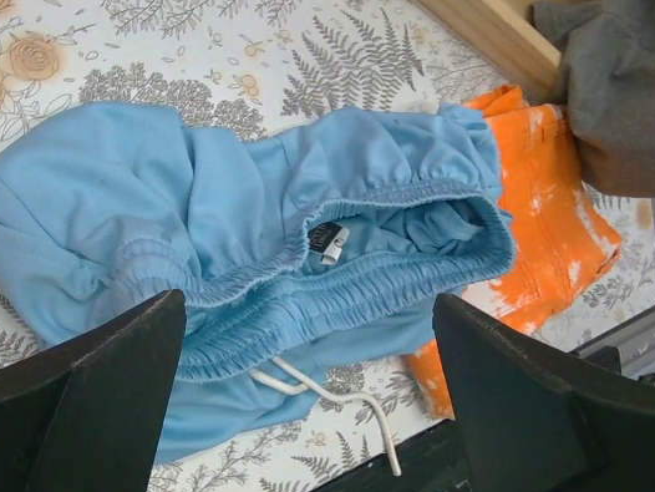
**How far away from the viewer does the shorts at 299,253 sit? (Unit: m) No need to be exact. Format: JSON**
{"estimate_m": 0.29}

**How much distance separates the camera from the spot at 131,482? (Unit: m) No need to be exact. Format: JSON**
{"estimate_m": 0.11}

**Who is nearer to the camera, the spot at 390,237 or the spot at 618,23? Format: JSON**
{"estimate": "spot at 390,237"}

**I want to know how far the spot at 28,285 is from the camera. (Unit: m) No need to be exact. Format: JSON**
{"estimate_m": 0.25}

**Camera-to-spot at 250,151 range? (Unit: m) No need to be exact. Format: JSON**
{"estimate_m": 0.35}

